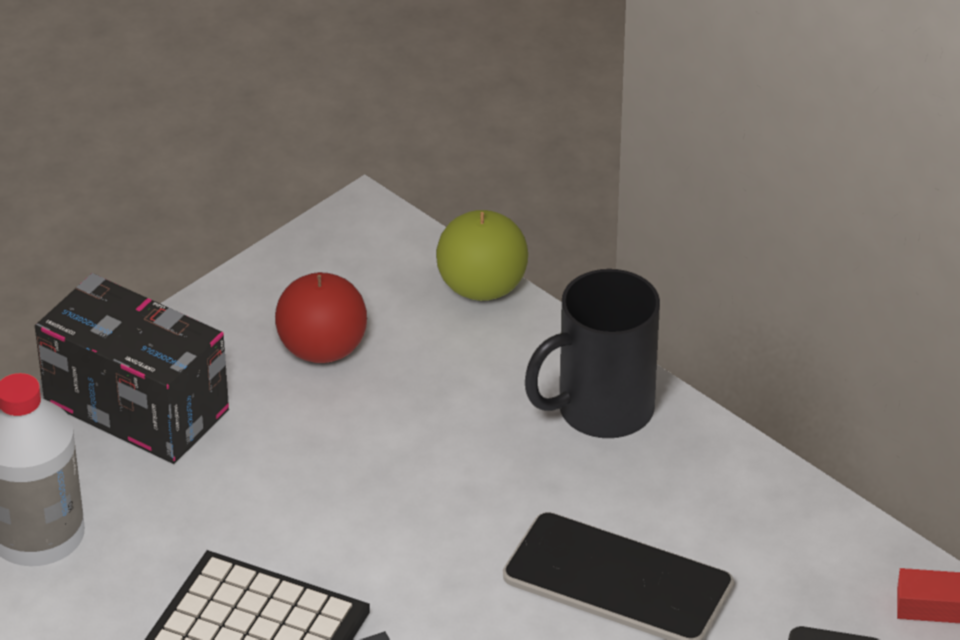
What depth does the camera see the mug at pixel (603, 354) at? Use a full sentence.
Along the camera's viewing axis, the mug at pixel (603, 354) is 7.8 ft out.

What depth does the camera see point (31, 369) at? Use a full sentence.
Along the camera's viewing axis, point (31, 369) is 12.6 ft out.

What depth does the camera see the phone at pixel (618, 578) at? Use a full sentence.
Along the camera's viewing axis, the phone at pixel (618, 578) is 7.6 ft out.

What depth does the camera see point (642, 604) at? Use a full sentence.
Along the camera's viewing axis, point (642, 604) is 7.5 ft out.

What depth does the camera see the bottle at pixel (37, 477) at? Use a full sentence.
Along the camera's viewing axis, the bottle at pixel (37, 477) is 7.5 ft out.

What depth does the camera see the box at pixel (133, 367) at? Use a full sentence.
Along the camera's viewing axis, the box at pixel (133, 367) is 7.8 ft out.

depth from camera for point (911, 587)
Use a full sentence.
In camera coordinates, point (911, 587) has a depth of 7.5 ft.

How far off is point (914, 488) from whoever took this picture? Use a full sentence.
The distance between the lens and point (914, 488) is 9.5 ft.

